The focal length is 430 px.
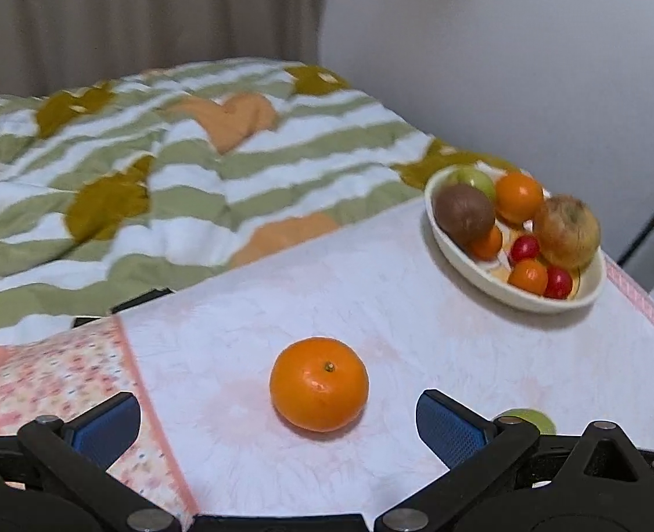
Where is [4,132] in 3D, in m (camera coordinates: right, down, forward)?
(-0.716, -0.323, 0.752)

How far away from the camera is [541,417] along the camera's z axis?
22.7cm

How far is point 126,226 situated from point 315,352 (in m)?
0.441

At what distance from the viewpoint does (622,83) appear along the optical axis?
65.5 centimetres

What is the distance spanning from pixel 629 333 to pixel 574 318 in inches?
3.02

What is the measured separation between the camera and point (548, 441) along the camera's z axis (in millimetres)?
93

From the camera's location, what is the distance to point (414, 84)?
43.76 inches

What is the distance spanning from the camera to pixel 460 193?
35.2 cm

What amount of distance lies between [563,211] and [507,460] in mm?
356

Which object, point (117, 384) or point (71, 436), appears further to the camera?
point (117, 384)

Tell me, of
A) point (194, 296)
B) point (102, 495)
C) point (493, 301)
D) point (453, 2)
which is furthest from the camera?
point (453, 2)

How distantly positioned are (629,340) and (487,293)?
0.551 feet

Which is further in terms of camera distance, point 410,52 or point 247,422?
point 410,52

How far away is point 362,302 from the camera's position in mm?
336

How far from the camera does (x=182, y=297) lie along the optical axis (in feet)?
1.060

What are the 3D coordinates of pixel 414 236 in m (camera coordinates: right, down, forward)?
(0.082, -0.028, 0.403)

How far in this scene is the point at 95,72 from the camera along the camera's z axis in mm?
1107
